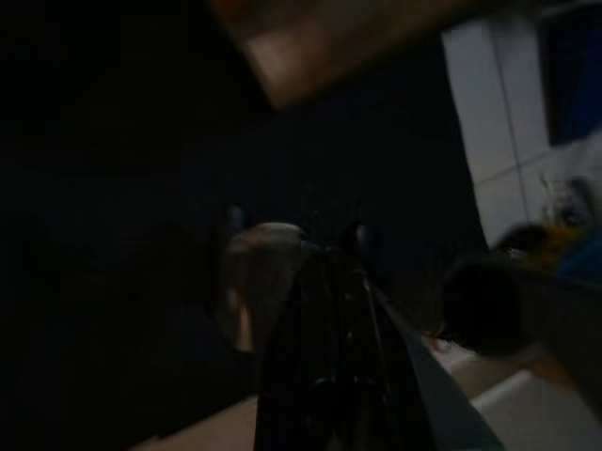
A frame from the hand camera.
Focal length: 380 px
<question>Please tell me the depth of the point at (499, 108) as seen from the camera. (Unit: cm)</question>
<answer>74.5</answer>
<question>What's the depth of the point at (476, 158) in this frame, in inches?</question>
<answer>29.2</answer>
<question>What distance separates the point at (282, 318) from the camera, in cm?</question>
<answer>8.4</answer>
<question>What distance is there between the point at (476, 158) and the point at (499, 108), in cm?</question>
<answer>11.0</answer>
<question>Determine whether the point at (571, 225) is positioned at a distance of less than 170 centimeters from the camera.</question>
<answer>Yes</answer>
